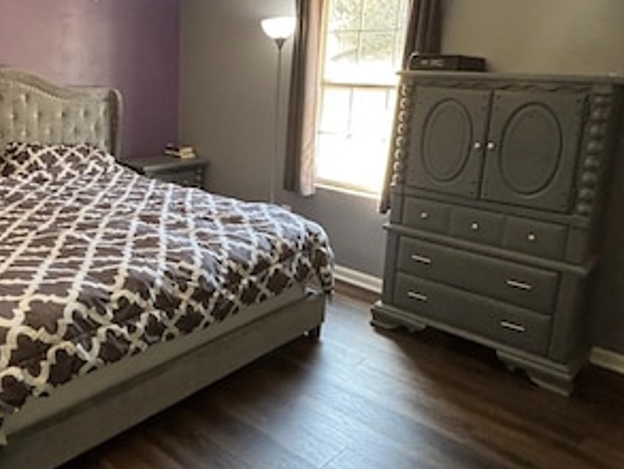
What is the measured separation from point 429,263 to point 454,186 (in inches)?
17.9

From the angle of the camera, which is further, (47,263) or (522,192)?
(522,192)

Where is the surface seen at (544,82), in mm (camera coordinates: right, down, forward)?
(1065, -747, 2774)

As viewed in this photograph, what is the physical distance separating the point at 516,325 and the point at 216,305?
1.57 metres

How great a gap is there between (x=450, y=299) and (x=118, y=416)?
1887 mm

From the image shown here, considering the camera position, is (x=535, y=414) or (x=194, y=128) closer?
(x=535, y=414)

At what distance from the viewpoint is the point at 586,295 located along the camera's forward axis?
3.09 metres

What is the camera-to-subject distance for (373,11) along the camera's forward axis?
376 centimetres

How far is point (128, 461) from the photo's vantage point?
82.8 inches

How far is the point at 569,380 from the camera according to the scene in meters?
2.97

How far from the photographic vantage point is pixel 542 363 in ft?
9.86

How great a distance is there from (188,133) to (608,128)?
10.6 ft

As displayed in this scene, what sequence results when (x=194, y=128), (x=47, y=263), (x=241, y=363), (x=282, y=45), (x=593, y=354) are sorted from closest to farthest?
(x=47, y=263)
(x=241, y=363)
(x=593, y=354)
(x=282, y=45)
(x=194, y=128)

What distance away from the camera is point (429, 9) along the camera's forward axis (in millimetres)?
3307

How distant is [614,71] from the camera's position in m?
3.00

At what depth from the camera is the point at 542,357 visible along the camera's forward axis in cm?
302

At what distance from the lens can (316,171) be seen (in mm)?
4209

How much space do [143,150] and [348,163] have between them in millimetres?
1825

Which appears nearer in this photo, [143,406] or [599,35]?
[143,406]

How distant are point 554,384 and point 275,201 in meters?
2.21

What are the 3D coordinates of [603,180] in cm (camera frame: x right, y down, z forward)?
(135, -29, 290)

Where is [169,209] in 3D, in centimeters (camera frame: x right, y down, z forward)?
(-82, -15, 299)

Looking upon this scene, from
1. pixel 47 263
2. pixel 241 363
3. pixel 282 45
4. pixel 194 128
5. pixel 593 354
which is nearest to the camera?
pixel 47 263
